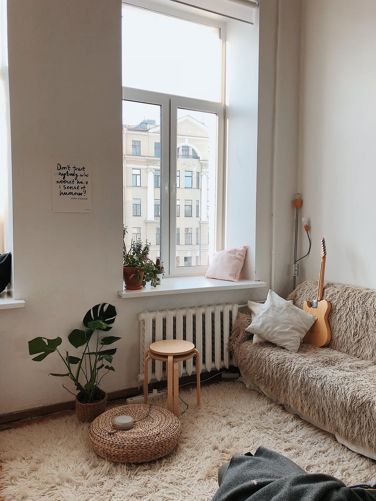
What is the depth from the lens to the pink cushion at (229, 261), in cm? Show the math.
Edge pixels: (205, 277), (247, 247)
Real size across the line of sight ≈ 40.8 cm
Size in pixels = √((247 - 205)² + (277 - 247)²) = 52 px
Focal length ≈ 400 px
Depth = focal length · real size / size in pixels = 400 · 40.8 / 52 = 313.8 cm
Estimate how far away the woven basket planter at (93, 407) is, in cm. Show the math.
Edge pixels: (105, 392), (79, 420)
Real size across the line of sight ≈ 22.3 cm
Size in pixels = √((105 - 79)² + (420 - 392)²) = 38 px
Depth = focal length · real size / size in pixels = 400 · 22.3 / 38 = 234.7 cm
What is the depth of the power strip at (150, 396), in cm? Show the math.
Edge pixels: (127, 404), (166, 391)
Real size across the line of sight ≈ 27.1 cm
Size in pixels = √((166 - 127)² + (404 - 391)²) = 41 px
Depth = focal length · real size / size in pixels = 400 · 27.1 / 41 = 264.4 cm
